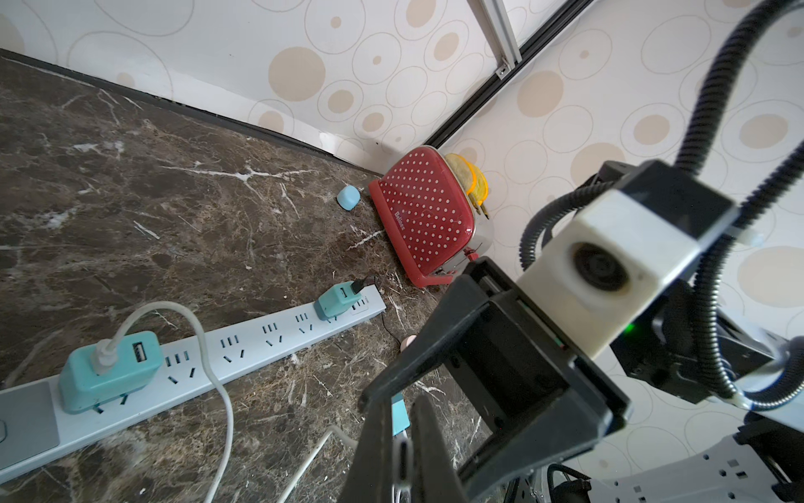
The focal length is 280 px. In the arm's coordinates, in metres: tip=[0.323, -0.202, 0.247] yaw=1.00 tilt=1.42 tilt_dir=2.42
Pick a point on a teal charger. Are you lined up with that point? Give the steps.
Teal charger: at (108, 370)
Spot straight below the gripper: below the image
Error right in the image ≈ -0.084 m
Error up in the image ≈ 0.042 m
Image right, in the arm's axes = (cos(yaw), sin(yaw)) = (cos(1.00), sin(1.00)) = (0.540, 0.841)
Image up, in the arm's axes = (-sin(yaw), cos(yaw)) = (-0.841, 0.540)
Move = error right × image right + error up × image up = -0.084 × (0.540, 0.841) + 0.042 × (-0.841, 0.540) = (-0.081, -0.048) m
Target = tip + move = (0.323, -0.202) + (-0.081, -0.048) = (0.242, -0.250) m
Length of the move = √((-0.081)² + (-0.048)²) = 0.094 m
Lined up (within 0.02 m)? 0.094 ≥ 0.02, so no
